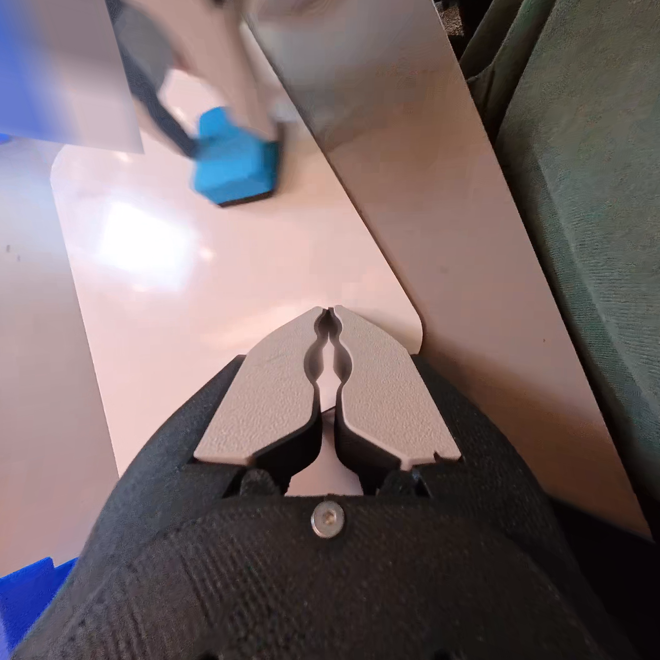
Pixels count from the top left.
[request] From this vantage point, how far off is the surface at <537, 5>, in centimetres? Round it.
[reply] 12
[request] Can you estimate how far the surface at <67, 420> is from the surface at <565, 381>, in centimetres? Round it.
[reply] 34
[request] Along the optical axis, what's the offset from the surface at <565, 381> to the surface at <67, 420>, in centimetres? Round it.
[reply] 12
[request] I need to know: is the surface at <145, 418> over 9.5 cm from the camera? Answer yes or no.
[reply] Yes.
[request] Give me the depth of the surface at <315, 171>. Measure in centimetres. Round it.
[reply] 16
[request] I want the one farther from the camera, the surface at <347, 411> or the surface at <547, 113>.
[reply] surface at <547, 113>
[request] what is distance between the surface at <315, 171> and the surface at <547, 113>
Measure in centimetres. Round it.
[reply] 11
